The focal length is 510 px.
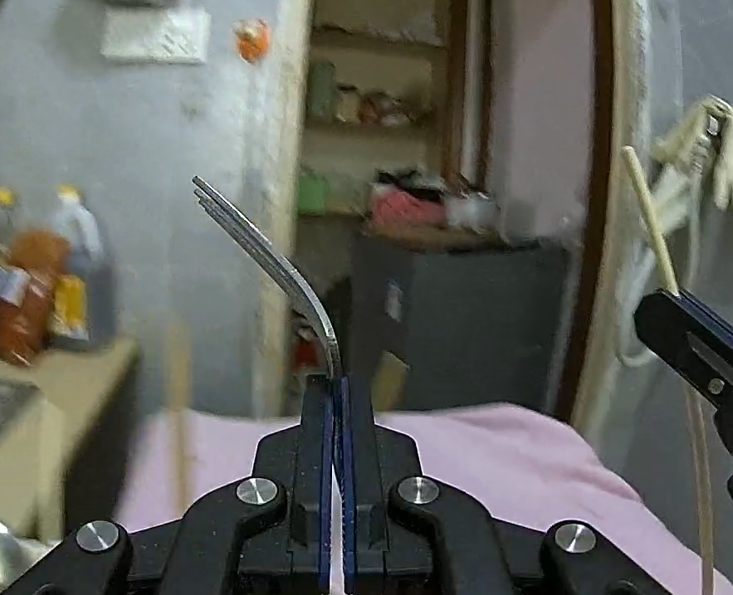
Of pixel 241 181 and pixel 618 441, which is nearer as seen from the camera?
pixel 241 181

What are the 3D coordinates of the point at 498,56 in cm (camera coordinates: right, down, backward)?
(54.6, -95.2, -183.7)

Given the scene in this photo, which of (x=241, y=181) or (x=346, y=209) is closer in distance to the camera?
(x=241, y=181)

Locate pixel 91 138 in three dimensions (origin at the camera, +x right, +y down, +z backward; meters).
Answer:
(-0.443, -0.254, -0.709)

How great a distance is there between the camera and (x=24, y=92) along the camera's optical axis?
2.163ft

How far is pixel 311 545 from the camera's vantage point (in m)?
0.074

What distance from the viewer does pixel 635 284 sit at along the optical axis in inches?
34.62

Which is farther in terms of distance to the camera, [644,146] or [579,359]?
[579,359]

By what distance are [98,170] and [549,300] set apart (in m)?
1.205

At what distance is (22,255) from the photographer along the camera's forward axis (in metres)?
0.646

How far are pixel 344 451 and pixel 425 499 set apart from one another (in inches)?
1.03

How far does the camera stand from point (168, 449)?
0.482m

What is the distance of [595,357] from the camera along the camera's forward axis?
106.5 centimetres

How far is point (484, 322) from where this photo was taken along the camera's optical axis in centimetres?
135.7

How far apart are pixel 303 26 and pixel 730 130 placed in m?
0.794

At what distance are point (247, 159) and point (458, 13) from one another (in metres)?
1.677

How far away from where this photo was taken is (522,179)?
172.7cm

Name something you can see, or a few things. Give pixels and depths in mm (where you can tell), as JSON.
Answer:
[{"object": "pink cloth", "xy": [493, 447], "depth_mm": 537}, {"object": "metal fork", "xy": [269, 265]}, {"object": "doorway", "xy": [452, 115], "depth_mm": 2071}]
